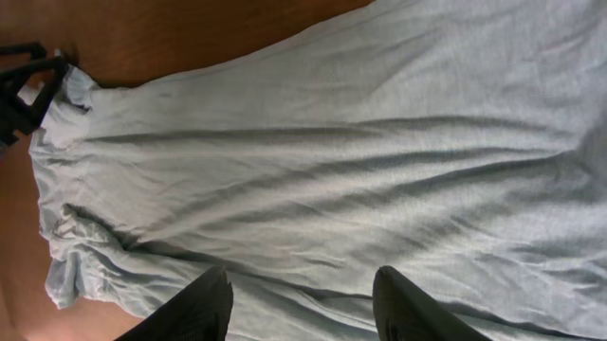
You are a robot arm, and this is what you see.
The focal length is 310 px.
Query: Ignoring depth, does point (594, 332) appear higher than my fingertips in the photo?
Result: no
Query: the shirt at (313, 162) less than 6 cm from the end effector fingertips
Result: no
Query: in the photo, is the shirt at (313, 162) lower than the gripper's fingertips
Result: no
